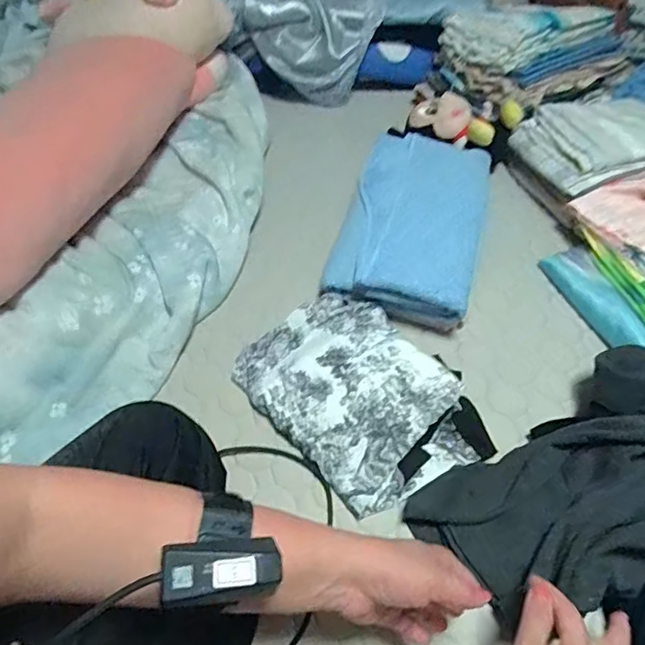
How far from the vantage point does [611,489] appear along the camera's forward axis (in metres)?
0.51

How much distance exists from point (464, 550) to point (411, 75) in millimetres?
925

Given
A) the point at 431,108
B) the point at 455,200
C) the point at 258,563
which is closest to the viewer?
the point at 258,563

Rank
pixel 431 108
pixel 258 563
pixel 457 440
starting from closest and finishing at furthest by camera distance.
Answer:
pixel 258 563, pixel 457 440, pixel 431 108

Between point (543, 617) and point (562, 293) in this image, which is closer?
point (543, 617)

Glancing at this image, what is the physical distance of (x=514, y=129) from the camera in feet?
2.96

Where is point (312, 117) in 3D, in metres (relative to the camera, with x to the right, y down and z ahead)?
(-0.021, -0.435, 1.102)

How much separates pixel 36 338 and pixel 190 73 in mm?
442

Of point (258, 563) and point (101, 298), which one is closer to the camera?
point (258, 563)

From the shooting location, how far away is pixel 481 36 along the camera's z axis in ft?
3.11

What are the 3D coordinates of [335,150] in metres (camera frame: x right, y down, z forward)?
(0.027, -0.384, 1.166)

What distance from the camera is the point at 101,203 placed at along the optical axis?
0.73 m

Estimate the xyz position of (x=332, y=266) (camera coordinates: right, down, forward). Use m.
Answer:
(0.014, -0.079, 0.734)

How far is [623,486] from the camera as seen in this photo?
19.73 inches

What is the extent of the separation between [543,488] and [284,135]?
901mm

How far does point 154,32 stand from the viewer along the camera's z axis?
0.88m

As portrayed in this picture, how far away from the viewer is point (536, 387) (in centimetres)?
67.4

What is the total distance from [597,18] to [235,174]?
71.3cm

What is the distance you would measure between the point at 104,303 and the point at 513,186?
70.2cm

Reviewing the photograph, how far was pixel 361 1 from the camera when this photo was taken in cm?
99.0

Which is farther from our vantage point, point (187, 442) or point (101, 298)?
point (101, 298)

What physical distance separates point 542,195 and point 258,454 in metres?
0.65

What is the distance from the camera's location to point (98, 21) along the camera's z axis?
898 millimetres
